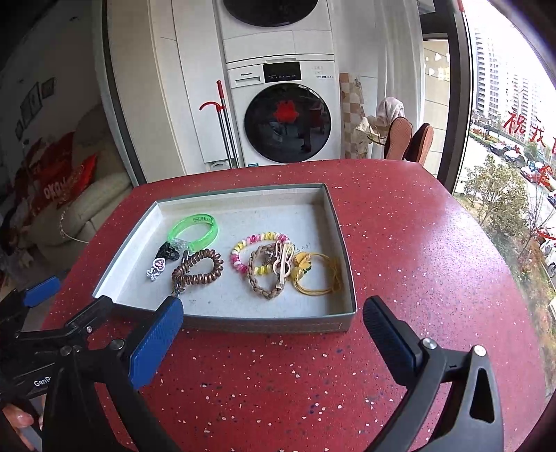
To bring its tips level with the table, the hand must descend seventy-five millimetres.
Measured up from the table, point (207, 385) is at zero millimetres.
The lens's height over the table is one hundred eighty-seven millimetres.
